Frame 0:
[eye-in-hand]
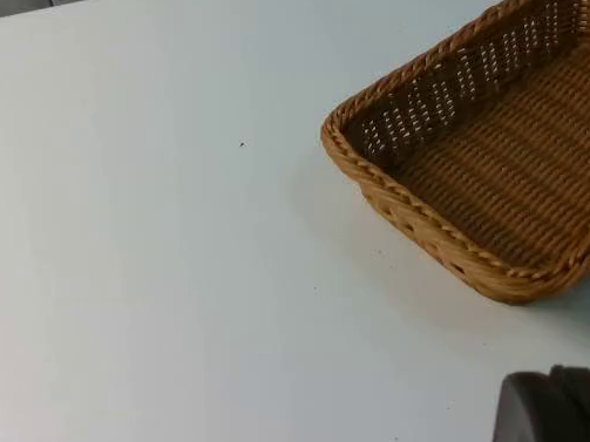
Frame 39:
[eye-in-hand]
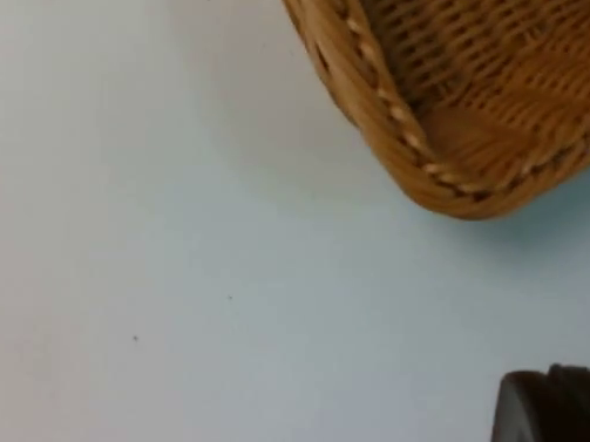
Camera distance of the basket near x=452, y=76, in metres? 0.291 m.
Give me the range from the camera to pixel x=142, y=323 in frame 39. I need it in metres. 0.250 m.
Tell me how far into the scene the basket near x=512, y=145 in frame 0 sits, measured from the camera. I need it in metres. 0.537 m.
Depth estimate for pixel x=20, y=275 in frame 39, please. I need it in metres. 0.235 m.
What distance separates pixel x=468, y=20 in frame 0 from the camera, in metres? 0.660 m.
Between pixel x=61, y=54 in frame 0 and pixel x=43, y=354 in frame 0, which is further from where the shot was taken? Pixel x=61, y=54 in frame 0.
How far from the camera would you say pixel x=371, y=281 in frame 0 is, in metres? 0.480 m.
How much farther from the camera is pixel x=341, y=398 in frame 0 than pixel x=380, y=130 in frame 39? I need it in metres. 0.208 m.
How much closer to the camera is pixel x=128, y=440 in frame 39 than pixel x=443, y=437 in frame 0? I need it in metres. 0.162 m.
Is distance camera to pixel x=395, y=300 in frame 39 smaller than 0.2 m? No.
